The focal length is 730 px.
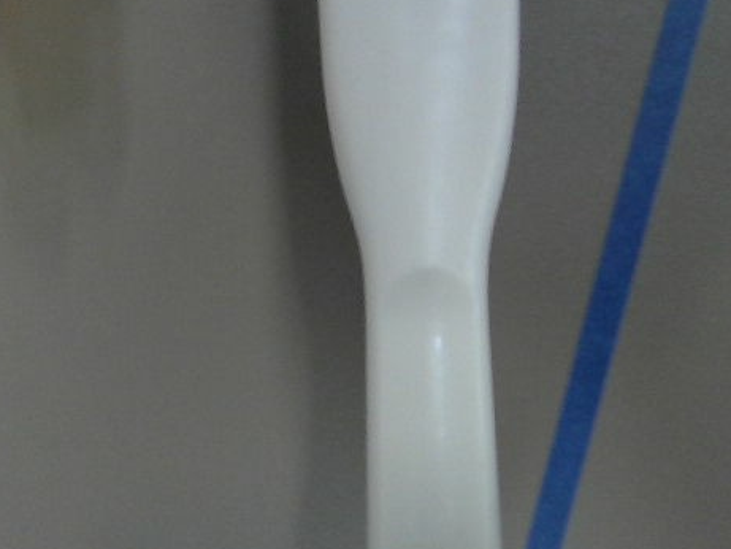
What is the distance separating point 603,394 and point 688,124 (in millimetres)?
79

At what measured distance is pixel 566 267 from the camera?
0.208 m

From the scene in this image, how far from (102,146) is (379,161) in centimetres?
12.0

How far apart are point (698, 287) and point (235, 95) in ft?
0.470

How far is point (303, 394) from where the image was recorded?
0.222 m

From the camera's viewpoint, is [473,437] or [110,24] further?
[110,24]

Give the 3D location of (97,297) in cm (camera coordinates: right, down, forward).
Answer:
(-8.3, 0.7, 22.7)

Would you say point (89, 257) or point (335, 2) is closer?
point (335, 2)

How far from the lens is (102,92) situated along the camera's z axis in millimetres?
219

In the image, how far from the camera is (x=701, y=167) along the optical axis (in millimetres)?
201

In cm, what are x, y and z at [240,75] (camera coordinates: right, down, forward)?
(-3.7, -5.9, 21.3)

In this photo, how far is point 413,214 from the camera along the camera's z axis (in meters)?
0.134

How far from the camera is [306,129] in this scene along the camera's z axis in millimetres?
212

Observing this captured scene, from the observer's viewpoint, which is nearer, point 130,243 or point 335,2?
point 335,2

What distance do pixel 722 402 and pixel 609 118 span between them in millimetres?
86

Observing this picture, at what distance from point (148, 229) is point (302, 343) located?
2.29 inches

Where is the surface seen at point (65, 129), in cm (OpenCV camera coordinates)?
(-9.1, -4.4, 22.1)

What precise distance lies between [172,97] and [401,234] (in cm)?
11.4

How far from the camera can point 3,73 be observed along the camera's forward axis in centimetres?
22.1

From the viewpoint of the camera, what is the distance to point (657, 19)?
19.7 cm

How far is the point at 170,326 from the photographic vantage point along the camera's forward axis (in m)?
0.225
